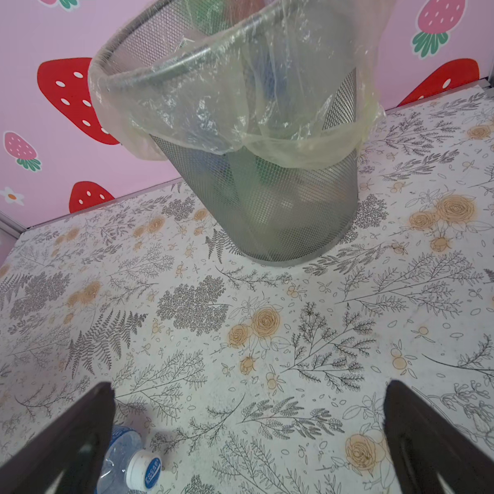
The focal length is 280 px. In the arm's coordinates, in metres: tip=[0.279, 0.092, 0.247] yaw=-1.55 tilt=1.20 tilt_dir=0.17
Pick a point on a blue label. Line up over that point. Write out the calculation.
Blue label: at (153, 470)
Going straight down, the gripper lands at: (338, 463)
Error right in the picture ≈ -0.187 m
Error up in the picture ≈ -0.004 m
Picture right, in the arm's axes = (cos(yaw), sin(yaw)) = (cos(-1.55), sin(-1.55)) = (0.021, -1.000)
Picture up, in the arm's axes = (-sin(yaw), cos(yaw)) = (1.000, 0.021)
Move = error right × picture right + error up × picture up = -0.187 × (0.021, -1.000) + (-0.004) × (1.000, 0.021) = (-0.008, 0.187) m
New position = tip + move = (0.279, 0.092) + (-0.008, 0.187) = (0.271, 0.279) m
Length of the move = √((-0.008)² + 0.187²) = 0.187 m
Lined up to begin with (within 0.02 m)? 0.187 ≥ 0.02, so no
